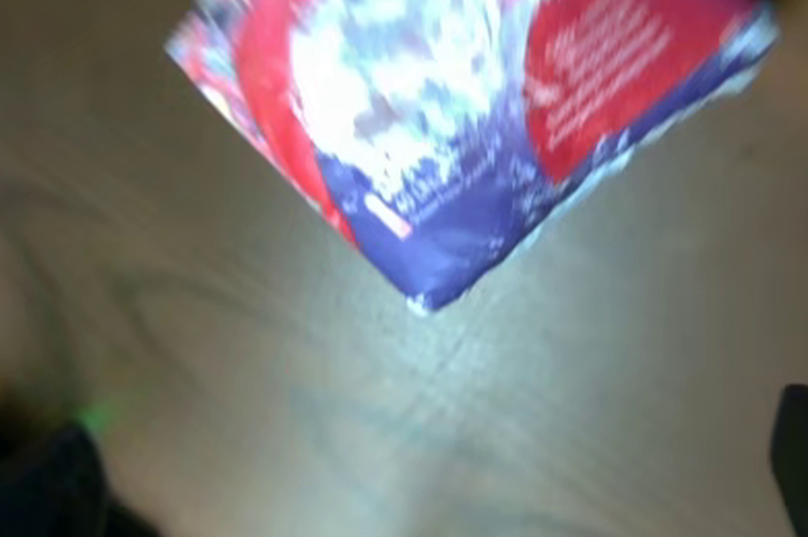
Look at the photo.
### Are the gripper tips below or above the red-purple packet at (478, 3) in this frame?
below

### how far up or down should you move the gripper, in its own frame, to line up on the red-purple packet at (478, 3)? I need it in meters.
0.049m up

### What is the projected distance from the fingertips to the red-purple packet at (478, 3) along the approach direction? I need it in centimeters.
10.3cm

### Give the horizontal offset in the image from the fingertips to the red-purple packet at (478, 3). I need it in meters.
0.015m to the right

